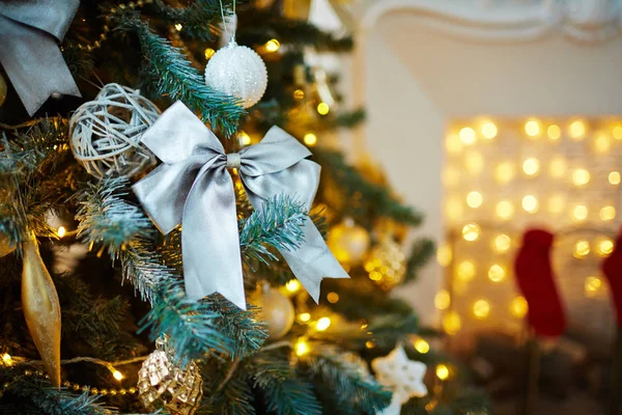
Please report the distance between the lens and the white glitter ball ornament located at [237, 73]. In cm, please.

About 64.8 centimeters.

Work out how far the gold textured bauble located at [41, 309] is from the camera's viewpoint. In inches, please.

About 23.4 inches.

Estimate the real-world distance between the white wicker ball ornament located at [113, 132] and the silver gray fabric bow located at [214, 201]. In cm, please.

About 11.4 centimeters.

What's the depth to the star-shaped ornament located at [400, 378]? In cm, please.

About 86.9 centimeters.

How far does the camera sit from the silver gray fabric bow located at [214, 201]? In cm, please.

About 60.5 centimeters.

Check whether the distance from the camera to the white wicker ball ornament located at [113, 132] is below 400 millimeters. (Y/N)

N.

